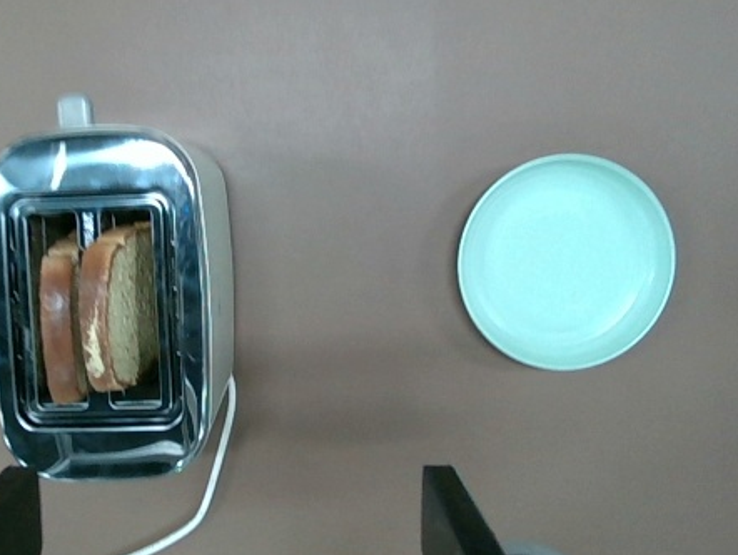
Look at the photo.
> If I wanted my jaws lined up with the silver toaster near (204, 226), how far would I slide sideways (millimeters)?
left 39 millimeters
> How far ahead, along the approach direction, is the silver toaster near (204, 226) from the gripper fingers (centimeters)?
29.8 centimeters
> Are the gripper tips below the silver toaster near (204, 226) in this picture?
yes
